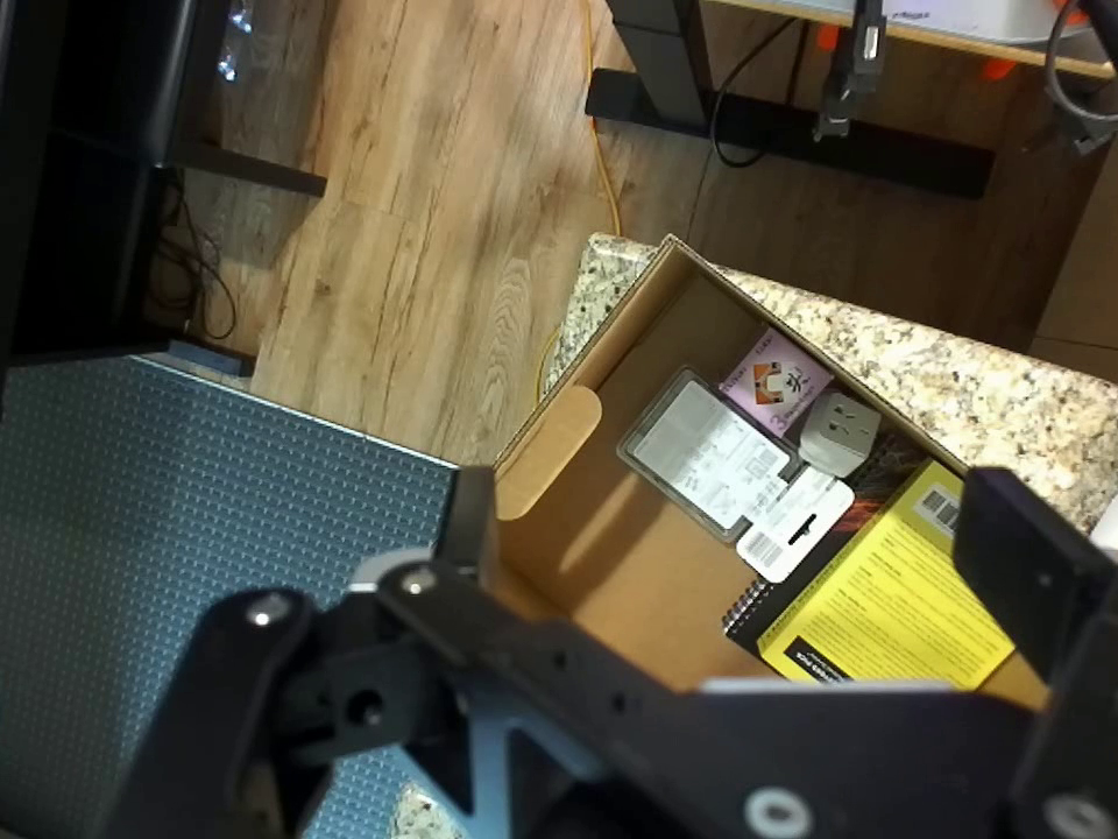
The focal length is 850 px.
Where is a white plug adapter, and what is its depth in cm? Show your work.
Position in the image: (840, 432)
Endpoints: (805, 420), (870, 452)
Apparent size = √((870 - 805)² + (452 - 420)²) = 72 px
True size ≈ 5.4 cm
Depth = focal length × true size / apparent size = 850 × 5.4 / 72 = 63.8 cm
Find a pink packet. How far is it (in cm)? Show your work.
Position in the image: (775, 380)
Endpoints: (743, 355), (805, 408)
Apparent size = √((805 - 743)² + (408 - 355)²) = 82 px
True size ≈ 6.1 cm
Depth = focal length × true size / apparent size = 850 × 6.1 / 82 = 63.2 cm
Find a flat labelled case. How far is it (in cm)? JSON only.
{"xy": [701, 450], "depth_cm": 70.1}
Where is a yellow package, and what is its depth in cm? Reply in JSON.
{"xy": [889, 593], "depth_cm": 67.0}
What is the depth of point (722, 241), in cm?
155.1
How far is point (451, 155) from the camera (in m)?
1.629
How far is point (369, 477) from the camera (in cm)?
161.0
